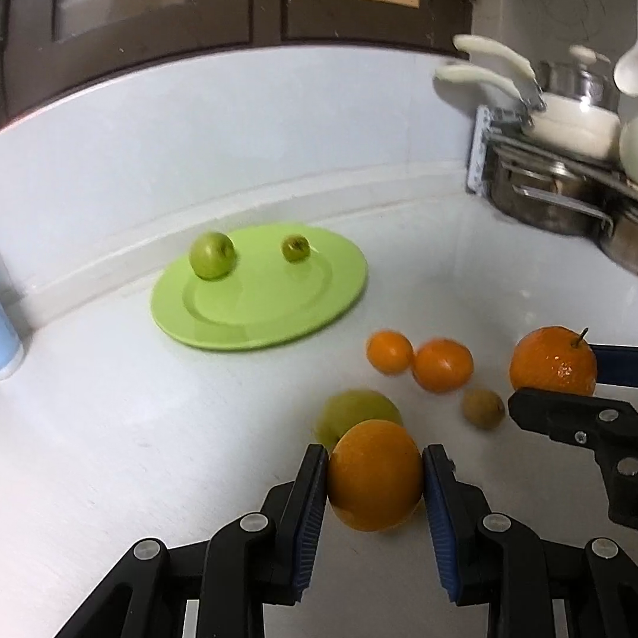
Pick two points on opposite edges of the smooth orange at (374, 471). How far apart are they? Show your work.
Physical size ~ 3.6 cm
Edges: (374, 419), (374, 530)
Size in pixels = 530 - 419 = 111 px
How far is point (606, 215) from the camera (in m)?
0.43
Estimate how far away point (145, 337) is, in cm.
30.2
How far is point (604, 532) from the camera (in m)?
0.18
